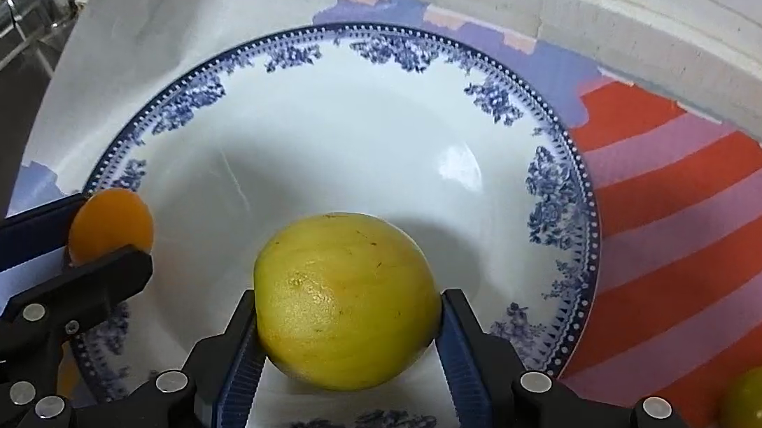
If the blue-rimmed white plate located at (555, 177) were pushed to the left in the image, would it end up nearer the photo's centre?
A: no
B: yes
Answer: B
With x increasing rightward, is the step dx from the blue-rimmed white plate located at (555, 177) to the image centre positive?
A: no
B: yes
Answer: A
